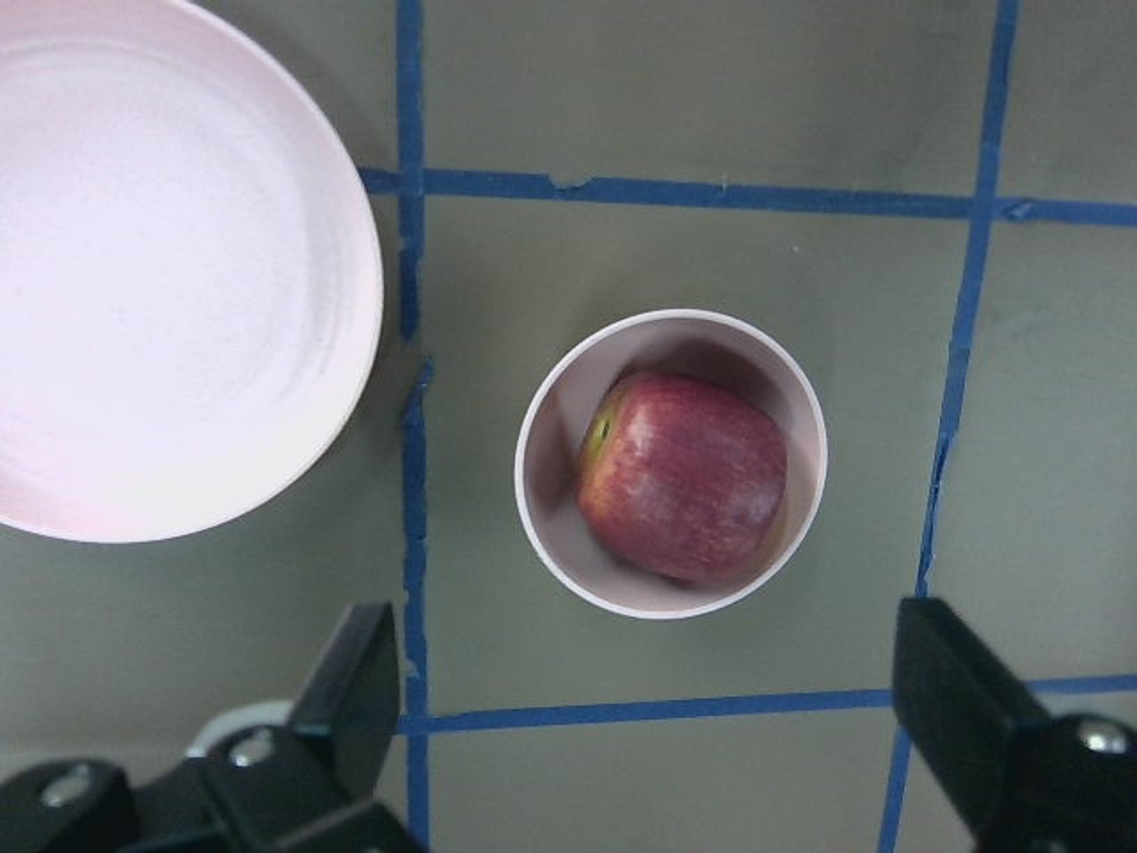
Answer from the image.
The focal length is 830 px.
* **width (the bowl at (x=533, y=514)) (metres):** 0.12
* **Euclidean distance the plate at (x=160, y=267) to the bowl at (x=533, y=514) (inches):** 7
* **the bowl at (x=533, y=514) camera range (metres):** 0.31
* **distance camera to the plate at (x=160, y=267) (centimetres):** 31
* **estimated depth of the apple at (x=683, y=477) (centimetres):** 29
